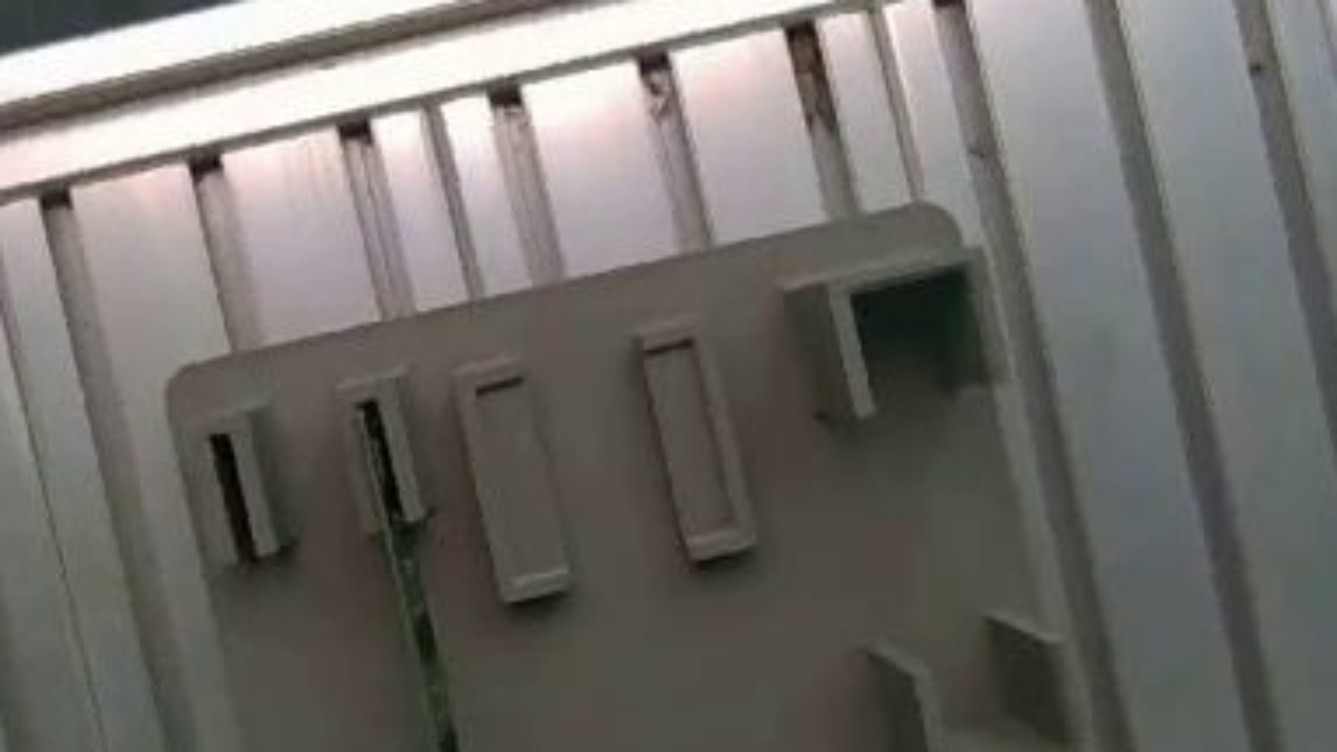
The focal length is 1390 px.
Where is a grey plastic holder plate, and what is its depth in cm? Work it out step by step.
Location: (708, 498)
Edge pixels: (246, 739), (1027, 573)
Size in pixels = sqrt((1027 - 246)^2 + (739 - 573)^2) = 798 px
Physical size ≈ 20.4 cm
Distance = focal length * physical size / size in pixels = 1390 * 20.4 / 798 = 35.5 cm
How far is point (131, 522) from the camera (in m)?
0.36
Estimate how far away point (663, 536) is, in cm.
35.3
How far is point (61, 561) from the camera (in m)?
0.36
